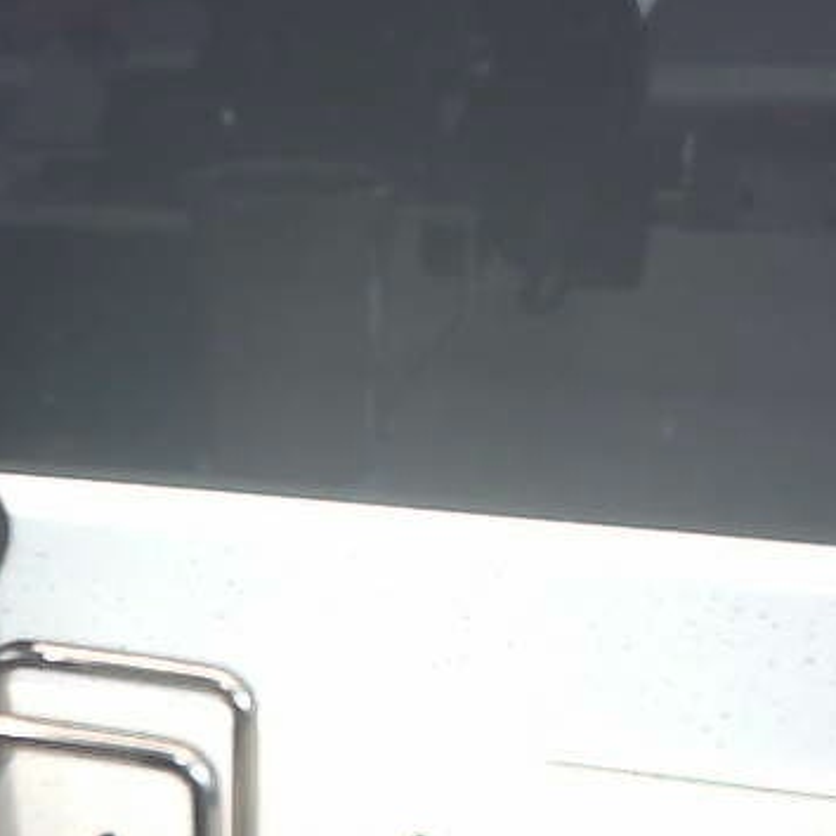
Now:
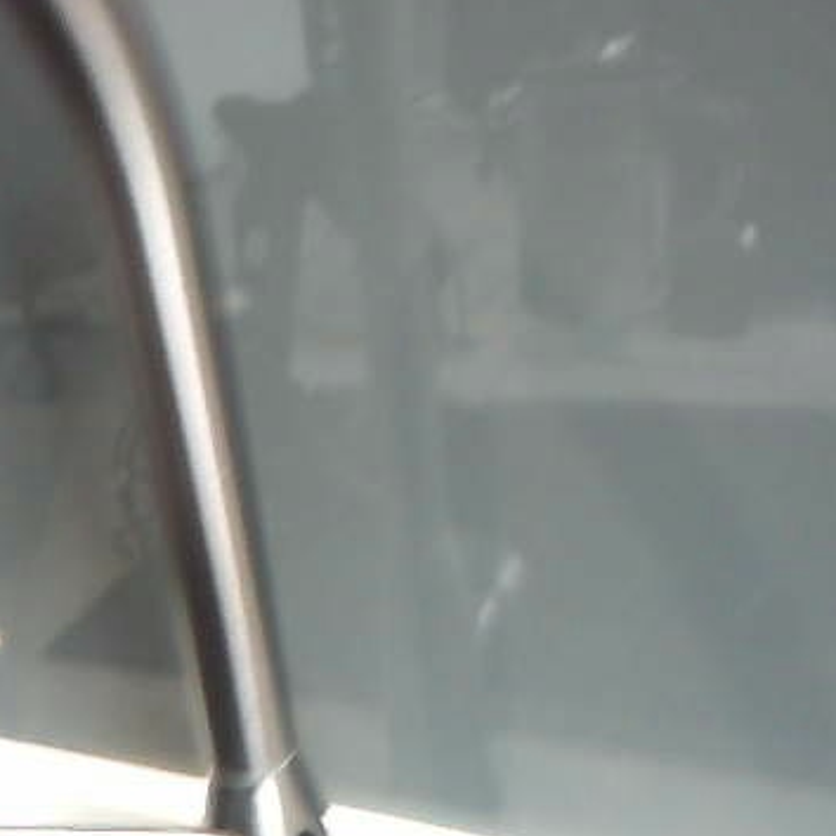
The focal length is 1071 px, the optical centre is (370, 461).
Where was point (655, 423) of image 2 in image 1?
out of view
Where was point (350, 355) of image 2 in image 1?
out of view
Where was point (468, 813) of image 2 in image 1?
out of view
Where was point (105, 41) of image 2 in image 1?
out of view
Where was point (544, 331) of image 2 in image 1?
out of view
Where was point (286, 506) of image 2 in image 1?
out of view
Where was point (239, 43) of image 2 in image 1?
out of view
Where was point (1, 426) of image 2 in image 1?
out of view
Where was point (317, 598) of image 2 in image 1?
out of view
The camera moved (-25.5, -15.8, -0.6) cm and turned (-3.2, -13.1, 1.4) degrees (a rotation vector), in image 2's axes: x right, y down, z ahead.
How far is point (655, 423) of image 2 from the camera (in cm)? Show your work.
Match in image 1: out of view, so can't triangulate
Depth ≈ 28.4 cm
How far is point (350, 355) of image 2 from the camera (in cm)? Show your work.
Match in image 1: out of view, so can't triangulate
Depth ≈ 30.5 cm
